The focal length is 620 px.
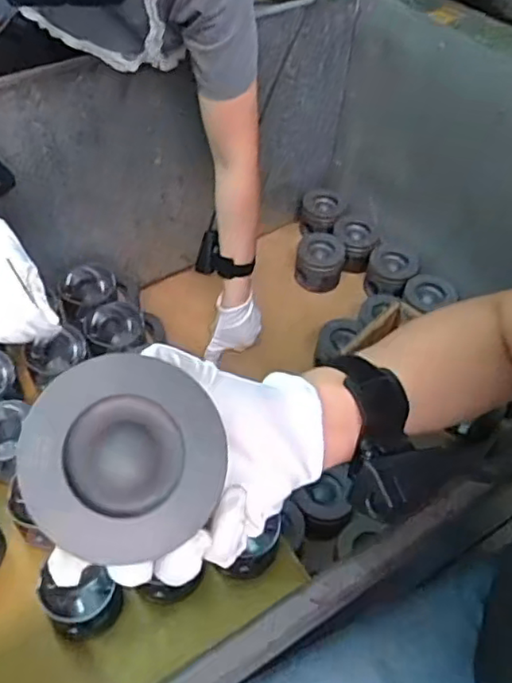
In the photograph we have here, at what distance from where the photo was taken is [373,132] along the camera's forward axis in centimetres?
114.5

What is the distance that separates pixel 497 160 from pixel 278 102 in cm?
38.0

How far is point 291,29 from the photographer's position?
965 millimetres

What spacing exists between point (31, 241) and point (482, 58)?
72.9 cm

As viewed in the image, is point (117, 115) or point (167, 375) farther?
point (117, 115)

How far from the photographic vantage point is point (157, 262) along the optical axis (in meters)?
1.144

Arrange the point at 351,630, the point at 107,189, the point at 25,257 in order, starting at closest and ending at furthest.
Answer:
the point at 351,630
the point at 25,257
the point at 107,189

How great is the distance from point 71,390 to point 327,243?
939mm

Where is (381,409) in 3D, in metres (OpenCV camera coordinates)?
(0.077, 0.042, 0.390)

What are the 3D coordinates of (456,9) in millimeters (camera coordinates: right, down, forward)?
(759, -1266, 2369)

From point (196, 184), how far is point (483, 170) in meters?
0.469

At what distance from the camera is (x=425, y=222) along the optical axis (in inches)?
43.45

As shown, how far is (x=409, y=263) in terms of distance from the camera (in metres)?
1.125

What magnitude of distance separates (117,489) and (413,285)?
3.001ft

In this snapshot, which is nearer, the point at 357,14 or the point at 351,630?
the point at 351,630

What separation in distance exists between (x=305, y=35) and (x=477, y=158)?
1.098ft

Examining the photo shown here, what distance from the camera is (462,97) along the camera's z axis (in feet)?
3.095

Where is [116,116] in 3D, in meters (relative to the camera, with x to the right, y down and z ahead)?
(-0.203, -0.327, 0.874)

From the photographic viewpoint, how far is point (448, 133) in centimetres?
102.9

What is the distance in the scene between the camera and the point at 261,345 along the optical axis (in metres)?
1.131

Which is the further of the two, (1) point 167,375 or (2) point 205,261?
(2) point 205,261

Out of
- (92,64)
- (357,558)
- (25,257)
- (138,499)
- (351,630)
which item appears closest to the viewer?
(138,499)

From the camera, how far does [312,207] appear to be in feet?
4.084
